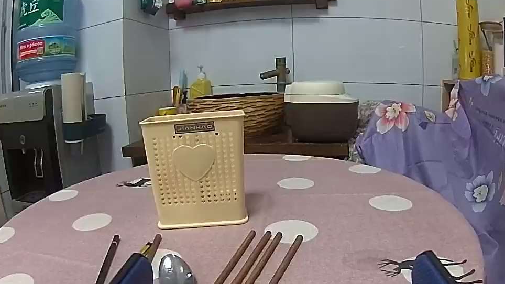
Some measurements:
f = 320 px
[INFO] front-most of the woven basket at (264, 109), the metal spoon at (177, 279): the metal spoon
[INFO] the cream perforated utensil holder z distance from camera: 41 cm
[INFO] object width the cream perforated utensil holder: 13 cm
